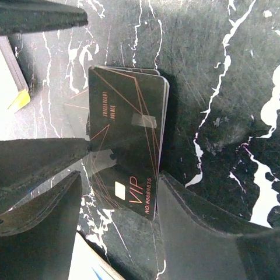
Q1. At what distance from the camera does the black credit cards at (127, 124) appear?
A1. 143 millimeters

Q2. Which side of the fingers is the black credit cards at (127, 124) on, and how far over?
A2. 6 millimeters right

